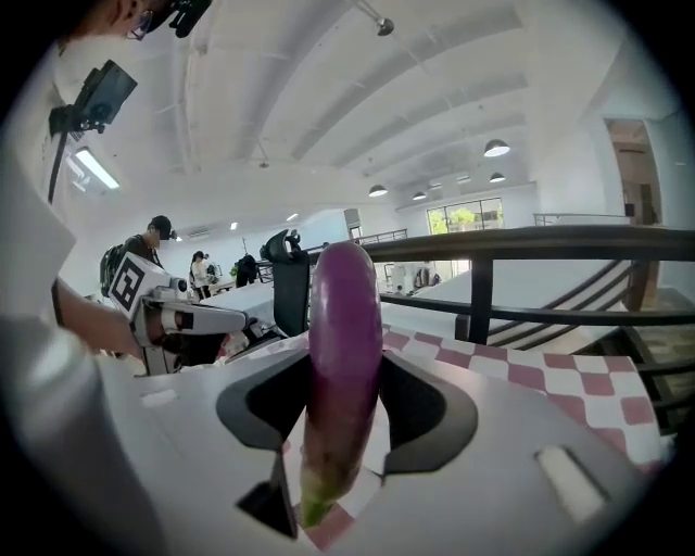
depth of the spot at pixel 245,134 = 2.42 metres
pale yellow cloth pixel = Pale yellow cloth not found
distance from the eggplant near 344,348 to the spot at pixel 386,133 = 4.90 metres
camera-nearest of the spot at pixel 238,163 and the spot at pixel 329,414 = The spot at pixel 329,414
